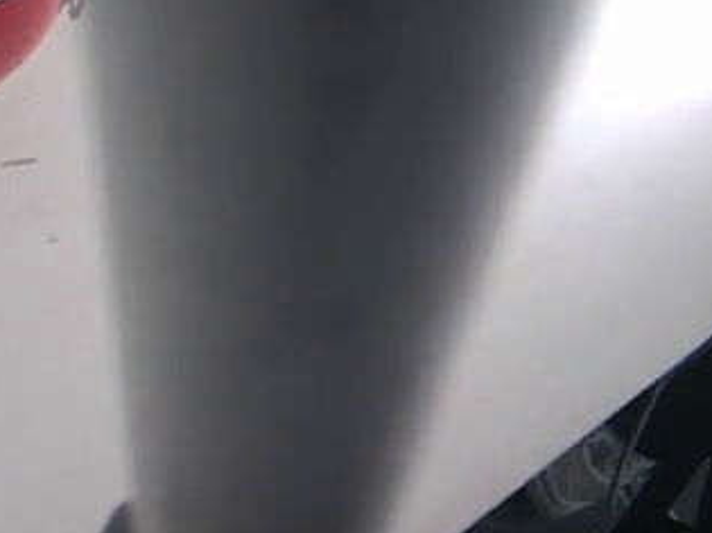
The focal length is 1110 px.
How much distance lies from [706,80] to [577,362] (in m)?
0.18

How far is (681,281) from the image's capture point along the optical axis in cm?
55.0

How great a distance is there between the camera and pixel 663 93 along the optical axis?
1.892ft

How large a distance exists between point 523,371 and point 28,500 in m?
0.22

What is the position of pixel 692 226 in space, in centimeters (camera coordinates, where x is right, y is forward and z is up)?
(16.1, 56.3, 1.9)

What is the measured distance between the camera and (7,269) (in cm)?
40.1

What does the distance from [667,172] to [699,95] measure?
51mm

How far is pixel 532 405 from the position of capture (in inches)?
19.41

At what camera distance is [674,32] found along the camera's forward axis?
591 mm

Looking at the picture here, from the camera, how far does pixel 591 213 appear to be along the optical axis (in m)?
0.54

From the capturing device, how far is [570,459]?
21.80 inches

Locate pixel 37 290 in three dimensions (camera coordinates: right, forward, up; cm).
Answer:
(-11.8, 40.4, -0.9)

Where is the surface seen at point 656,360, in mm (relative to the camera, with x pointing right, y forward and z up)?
(137, 531, -43)

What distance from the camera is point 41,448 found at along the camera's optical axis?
39.0 cm

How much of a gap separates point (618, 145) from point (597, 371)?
0.11 metres

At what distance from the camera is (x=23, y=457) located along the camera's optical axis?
386 millimetres
